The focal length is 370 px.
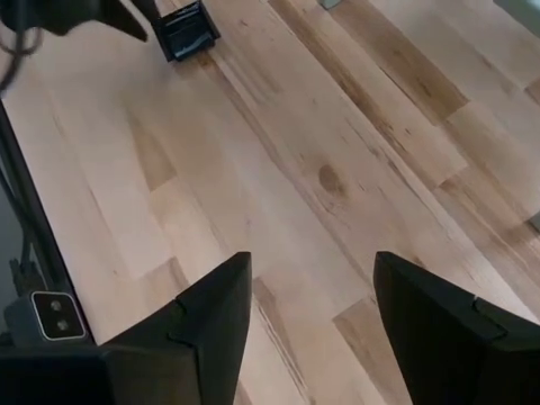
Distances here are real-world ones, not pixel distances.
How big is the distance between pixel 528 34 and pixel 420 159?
17.4 cm

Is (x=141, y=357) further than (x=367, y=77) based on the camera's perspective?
No

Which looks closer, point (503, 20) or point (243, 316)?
point (243, 316)

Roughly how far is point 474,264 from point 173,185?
275 mm

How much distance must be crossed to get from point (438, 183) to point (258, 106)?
0.187 m

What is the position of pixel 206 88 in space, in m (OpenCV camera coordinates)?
(-0.067, -0.120, 0.386)

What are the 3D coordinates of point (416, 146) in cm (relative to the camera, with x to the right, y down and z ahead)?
(13.4, -5.1, 32.7)

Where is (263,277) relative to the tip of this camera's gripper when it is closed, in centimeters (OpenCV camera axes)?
(-2.0, 4.6, 20.5)

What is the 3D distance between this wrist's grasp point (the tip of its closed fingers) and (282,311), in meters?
0.206

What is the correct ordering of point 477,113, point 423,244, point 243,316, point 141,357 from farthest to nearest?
point 477,113 > point 423,244 > point 243,316 > point 141,357

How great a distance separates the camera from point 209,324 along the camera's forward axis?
6.5 centimetres

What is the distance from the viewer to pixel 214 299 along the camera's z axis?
74mm

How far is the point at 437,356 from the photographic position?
7.0 cm

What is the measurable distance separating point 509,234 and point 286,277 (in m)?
0.187

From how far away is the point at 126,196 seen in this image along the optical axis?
361mm

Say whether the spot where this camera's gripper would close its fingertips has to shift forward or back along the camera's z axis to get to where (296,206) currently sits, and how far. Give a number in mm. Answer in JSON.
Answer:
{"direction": "forward", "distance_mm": 220}

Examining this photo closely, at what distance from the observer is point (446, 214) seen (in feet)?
0.997

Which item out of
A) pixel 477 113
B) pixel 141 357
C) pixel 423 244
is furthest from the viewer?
pixel 477 113

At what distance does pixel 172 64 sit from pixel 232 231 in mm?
205

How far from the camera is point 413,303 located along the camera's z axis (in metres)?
0.079

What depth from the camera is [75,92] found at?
41.3 centimetres

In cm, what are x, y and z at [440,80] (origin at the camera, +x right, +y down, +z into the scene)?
(16.5, -11.8, 34.4)

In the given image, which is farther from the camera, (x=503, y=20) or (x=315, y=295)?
(x=503, y=20)

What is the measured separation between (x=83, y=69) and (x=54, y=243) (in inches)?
8.01

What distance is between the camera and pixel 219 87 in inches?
15.09

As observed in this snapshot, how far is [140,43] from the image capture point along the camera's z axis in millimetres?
422

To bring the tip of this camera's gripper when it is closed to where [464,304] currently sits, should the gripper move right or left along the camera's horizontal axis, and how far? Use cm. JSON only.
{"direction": "right", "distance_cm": 2.3}
